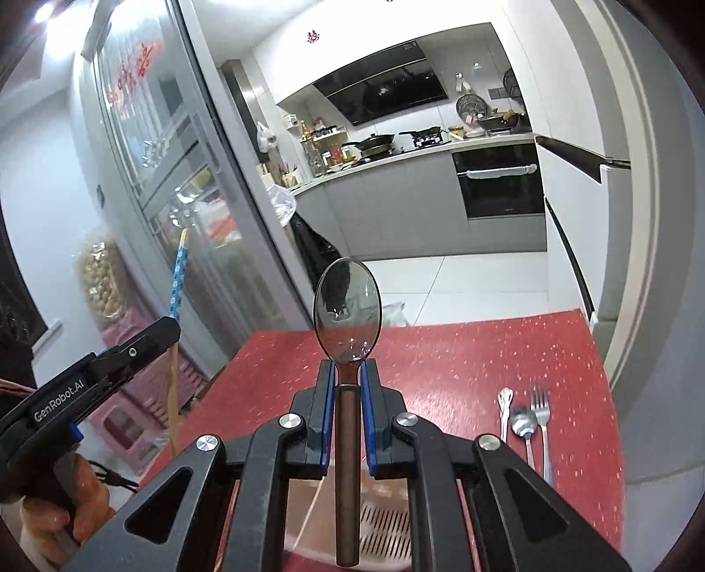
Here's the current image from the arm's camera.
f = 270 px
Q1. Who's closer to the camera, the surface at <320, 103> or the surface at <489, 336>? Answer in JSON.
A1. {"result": "surface at <489, 336>"}

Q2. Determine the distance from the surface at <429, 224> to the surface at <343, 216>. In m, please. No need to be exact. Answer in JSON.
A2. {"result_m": 0.7}

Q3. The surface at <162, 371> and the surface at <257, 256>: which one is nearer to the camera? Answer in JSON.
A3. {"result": "surface at <257, 256>"}

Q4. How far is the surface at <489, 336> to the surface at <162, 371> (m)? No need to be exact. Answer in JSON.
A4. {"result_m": 1.5}

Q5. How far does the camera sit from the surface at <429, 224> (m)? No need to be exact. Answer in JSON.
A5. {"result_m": 1.8}

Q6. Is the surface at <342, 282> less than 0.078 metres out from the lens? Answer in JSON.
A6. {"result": false}

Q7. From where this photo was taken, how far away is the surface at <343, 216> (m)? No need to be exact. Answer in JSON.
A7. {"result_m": 2.2}

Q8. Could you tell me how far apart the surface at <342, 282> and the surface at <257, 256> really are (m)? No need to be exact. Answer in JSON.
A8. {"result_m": 0.5}

